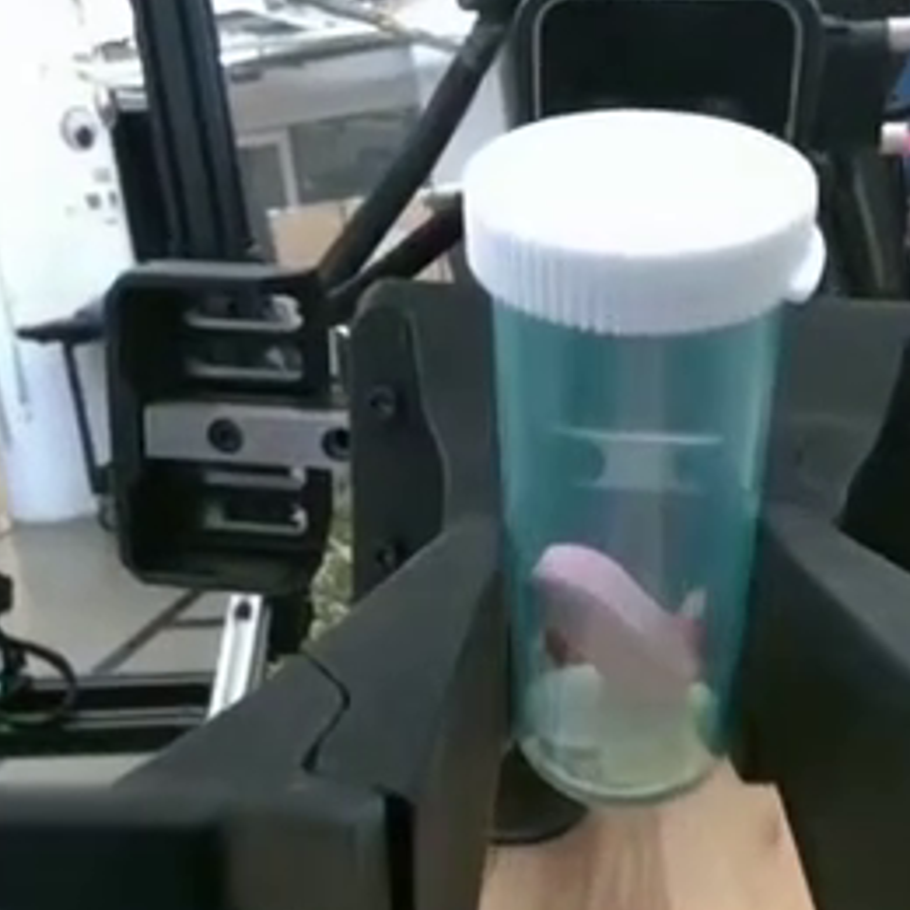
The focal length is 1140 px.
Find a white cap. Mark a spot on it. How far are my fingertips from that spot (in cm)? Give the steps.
Where the fingertips would meet: at (635, 557), depth ~ 10.9 cm
White cap: at (642, 211), depth ~ 8.1 cm
Forward = object depth - fingertip depth = 8.1 - 10.9 = -2.8 cm
Right of the fingertips ~ -0.2 cm
Down from the fingertips ~ -2.9 cm
Distance = sqrt(forward**2 + right**2 + down**2) = sqrt((-2.8)**2 + (-0.2)**2 + (-2.9)**2) = 4.0 cm
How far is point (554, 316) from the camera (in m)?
0.082
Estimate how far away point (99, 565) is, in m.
3.897
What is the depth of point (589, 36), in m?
0.193
